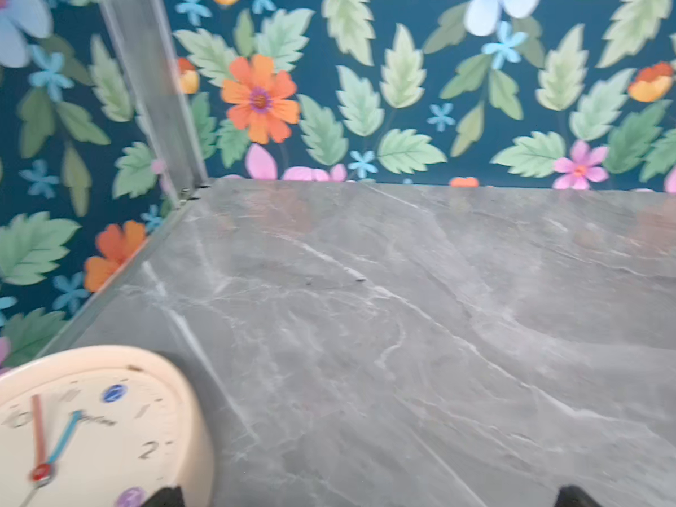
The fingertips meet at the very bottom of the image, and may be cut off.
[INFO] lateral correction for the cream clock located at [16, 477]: Left.
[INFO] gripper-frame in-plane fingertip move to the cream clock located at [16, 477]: 0.162 m to the left, 0.059 m down.
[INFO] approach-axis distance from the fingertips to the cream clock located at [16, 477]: 0.053 m.
